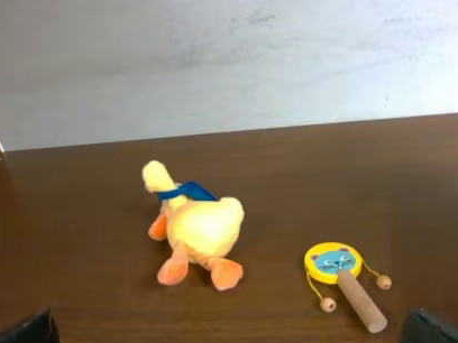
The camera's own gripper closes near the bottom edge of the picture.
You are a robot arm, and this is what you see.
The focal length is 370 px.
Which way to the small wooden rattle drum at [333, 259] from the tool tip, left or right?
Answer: right
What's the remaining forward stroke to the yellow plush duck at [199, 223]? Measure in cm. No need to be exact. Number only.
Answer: 22
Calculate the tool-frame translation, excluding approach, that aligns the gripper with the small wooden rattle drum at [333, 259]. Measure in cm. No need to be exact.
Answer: 9 to the right; 12 down
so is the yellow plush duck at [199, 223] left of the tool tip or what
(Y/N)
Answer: Y
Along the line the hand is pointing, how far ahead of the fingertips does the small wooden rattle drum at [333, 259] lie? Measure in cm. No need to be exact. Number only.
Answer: 20
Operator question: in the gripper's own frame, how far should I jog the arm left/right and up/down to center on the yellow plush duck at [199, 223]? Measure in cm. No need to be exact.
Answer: 3 to the left; 9 down
